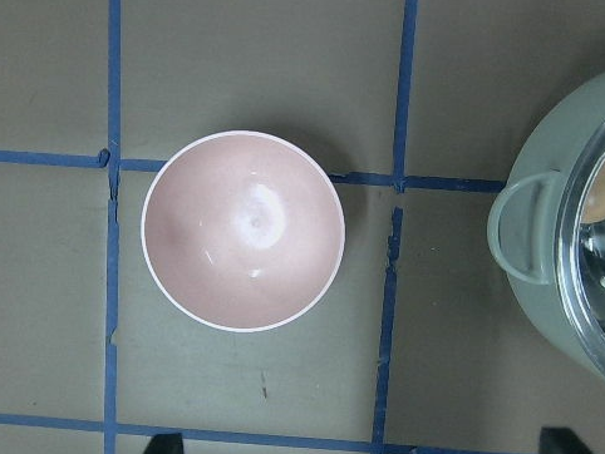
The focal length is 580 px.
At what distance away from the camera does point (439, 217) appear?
0.481m

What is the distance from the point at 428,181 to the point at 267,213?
135 mm

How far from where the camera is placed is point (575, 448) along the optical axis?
0.426ft

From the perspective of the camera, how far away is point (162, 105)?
48.4 centimetres

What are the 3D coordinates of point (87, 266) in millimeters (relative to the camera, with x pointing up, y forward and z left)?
(-34, 504, 186)

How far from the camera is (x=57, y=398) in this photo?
522 millimetres

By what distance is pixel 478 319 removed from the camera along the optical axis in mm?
490

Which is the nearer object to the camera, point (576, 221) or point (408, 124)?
point (576, 221)

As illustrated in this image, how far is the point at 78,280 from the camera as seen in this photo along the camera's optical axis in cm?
50.6

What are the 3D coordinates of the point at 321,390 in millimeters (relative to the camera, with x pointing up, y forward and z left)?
(-143, 506, -17)

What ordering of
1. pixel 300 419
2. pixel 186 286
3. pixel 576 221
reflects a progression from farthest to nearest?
pixel 300 419
pixel 186 286
pixel 576 221

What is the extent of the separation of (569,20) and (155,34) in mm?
331

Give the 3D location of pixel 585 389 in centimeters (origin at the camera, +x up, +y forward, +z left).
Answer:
(-14.0, 49.2, -24.3)

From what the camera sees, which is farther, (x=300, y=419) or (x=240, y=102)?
(x=300, y=419)

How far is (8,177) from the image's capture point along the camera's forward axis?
498 mm

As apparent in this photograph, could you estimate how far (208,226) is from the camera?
48.3cm

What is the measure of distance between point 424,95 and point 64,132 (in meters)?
0.300

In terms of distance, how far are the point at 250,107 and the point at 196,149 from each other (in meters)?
0.076

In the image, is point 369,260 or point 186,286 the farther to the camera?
point 369,260

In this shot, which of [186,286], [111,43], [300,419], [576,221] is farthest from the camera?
[300,419]

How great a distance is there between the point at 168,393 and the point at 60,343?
10.5 centimetres

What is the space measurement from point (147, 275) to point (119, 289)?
2.8cm

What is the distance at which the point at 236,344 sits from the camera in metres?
0.506
